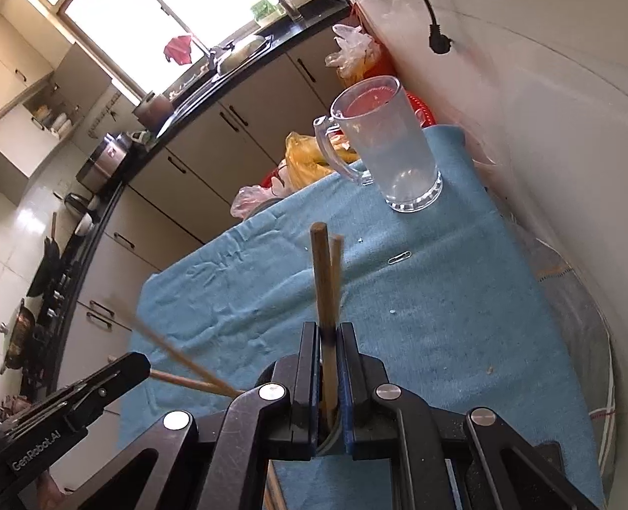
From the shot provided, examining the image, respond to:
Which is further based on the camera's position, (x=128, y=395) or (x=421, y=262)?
(x=128, y=395)

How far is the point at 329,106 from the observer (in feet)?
4.21

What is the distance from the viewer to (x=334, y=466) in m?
0.25

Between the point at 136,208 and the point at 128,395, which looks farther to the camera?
the point at 136,208

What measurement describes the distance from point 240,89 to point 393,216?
112.6 cm

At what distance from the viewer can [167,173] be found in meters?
1.46

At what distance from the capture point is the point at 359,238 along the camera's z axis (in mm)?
388

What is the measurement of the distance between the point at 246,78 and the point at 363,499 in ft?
4.56

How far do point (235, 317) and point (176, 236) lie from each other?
1.46 meters

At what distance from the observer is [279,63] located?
1105 millimetres

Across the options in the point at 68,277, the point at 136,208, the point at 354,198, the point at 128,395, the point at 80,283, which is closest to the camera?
the point at 354,198

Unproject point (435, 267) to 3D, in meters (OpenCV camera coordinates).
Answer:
(0.129, 0.013, 0.309)

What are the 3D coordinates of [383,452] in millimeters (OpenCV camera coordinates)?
(17, 49, 64)

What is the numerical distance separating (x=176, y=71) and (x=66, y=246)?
4.175ft

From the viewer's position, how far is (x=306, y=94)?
48.23 inches

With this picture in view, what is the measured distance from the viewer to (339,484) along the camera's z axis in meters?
0.24

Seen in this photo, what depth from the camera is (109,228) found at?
4.139 feet
